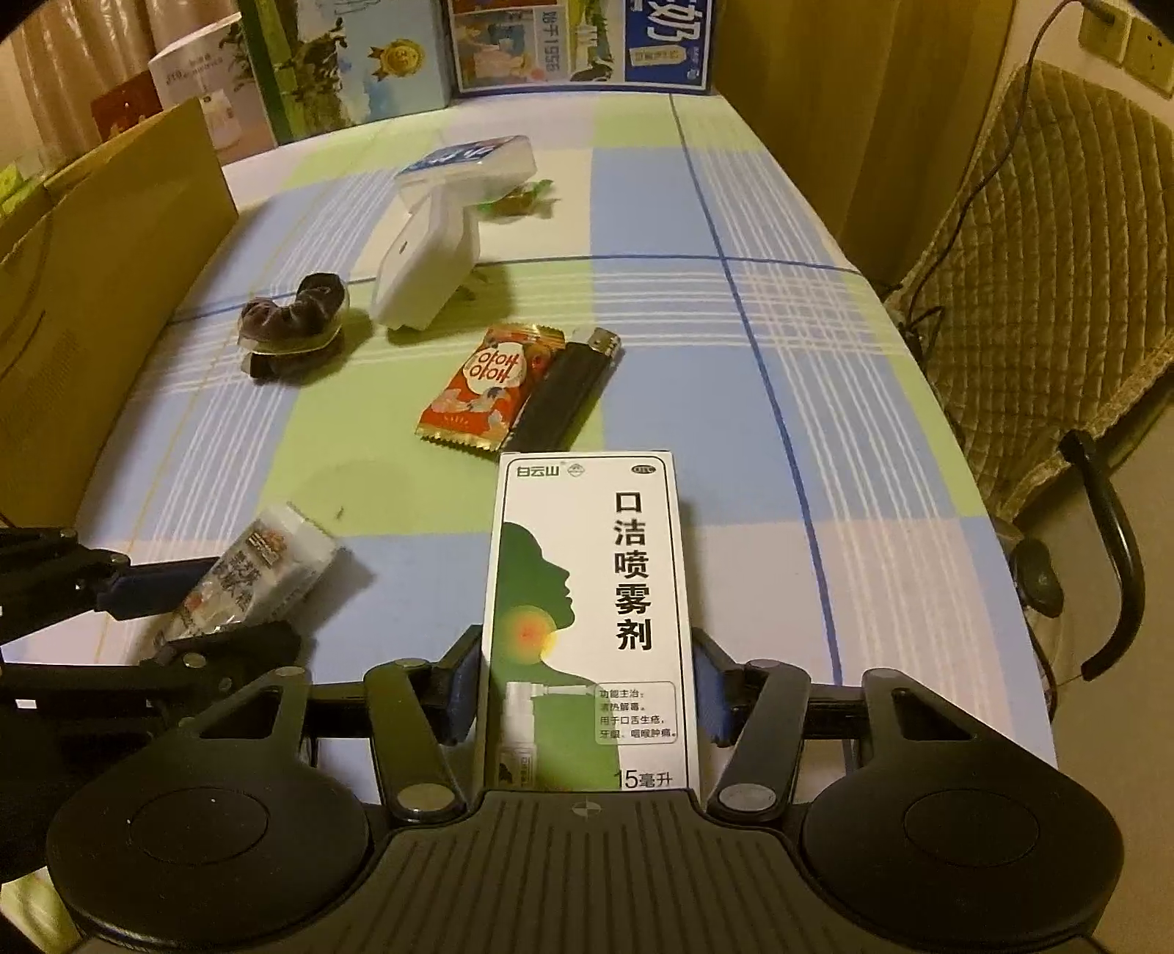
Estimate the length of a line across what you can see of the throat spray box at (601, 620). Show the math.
Actual size ≈ 5.0 cm
Edge pixels: (482, 626), (688, 617)
Apparent size = sqrt((688 - 482)^2 + (626 - 617)^2) = 206 px
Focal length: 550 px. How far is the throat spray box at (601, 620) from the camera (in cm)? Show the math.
Distance = focal length * actual size / apparent size = 550 * 5.0 / 206 = 13.3 cm
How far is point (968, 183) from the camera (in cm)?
52.5
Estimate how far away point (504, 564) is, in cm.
14.0
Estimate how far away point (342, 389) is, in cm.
24.2
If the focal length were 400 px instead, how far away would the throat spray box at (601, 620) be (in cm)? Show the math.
Distance = focal length * actual size / apparent size = 400 * 5.0 / 206 = 9.7 cm
